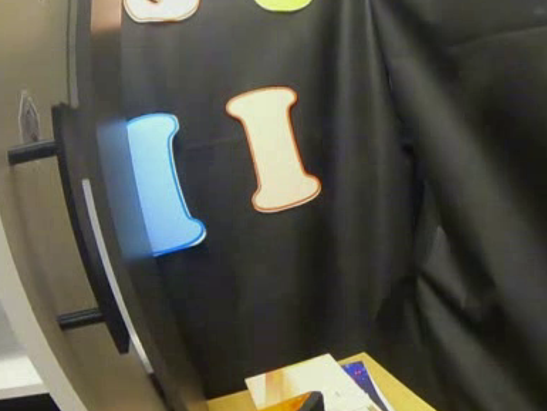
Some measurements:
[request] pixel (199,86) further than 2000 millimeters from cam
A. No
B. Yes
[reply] A. No
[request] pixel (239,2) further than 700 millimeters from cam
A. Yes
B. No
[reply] A. Yes
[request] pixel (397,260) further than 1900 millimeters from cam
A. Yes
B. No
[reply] B. No
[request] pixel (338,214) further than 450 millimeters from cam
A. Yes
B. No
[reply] A. Yes
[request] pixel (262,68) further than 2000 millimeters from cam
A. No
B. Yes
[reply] A. No
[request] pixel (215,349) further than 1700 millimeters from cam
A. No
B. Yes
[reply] A. No
